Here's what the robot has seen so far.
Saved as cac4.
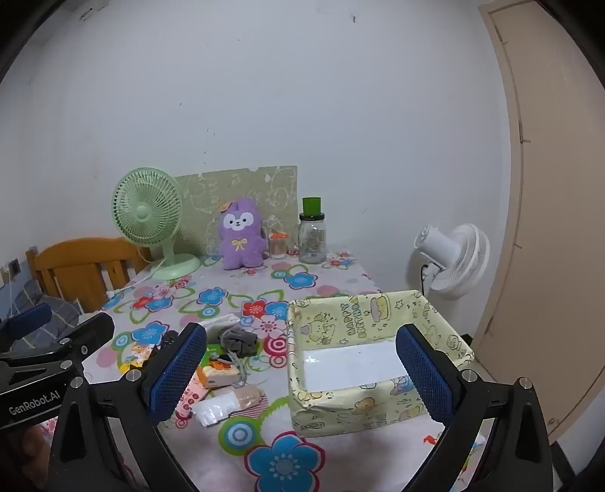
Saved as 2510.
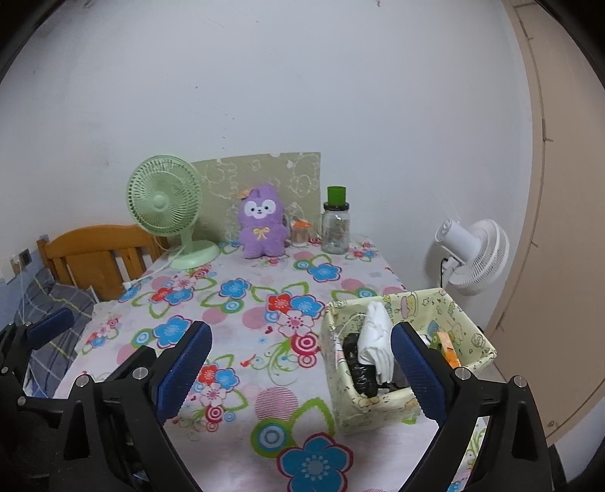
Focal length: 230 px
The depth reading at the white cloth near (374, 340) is 213 millimetres.
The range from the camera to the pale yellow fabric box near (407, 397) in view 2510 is 168 millimetres.
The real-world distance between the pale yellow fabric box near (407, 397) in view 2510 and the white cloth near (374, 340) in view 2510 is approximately 67 millimetres.
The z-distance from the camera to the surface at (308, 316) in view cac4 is 308 millimetres.
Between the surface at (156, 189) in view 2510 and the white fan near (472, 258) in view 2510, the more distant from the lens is the white fan near (472, 258) in view 2510.
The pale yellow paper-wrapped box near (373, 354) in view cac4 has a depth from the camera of 317 millimetres.
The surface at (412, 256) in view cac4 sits 863 millimetres from the camera.
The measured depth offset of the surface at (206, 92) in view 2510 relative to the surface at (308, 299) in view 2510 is 72 millimetres.
